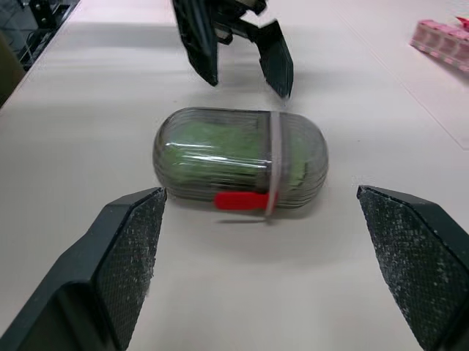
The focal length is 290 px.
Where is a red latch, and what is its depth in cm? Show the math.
Pixel: (240, 199)
Edges: (214, 201), (267, 201)
Size in pixels = 267 - 214 = 53 px
Actual size ≈ 3.0 cm
Distance from the camera = focal length · actual size / size in pixels = 290 · 3.0 / 53 = 16.4 cm
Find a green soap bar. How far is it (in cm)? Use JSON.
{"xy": [212, 157], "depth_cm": 15.8}
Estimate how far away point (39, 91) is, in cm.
25.7
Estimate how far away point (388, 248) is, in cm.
8.4
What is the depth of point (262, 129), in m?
0.174
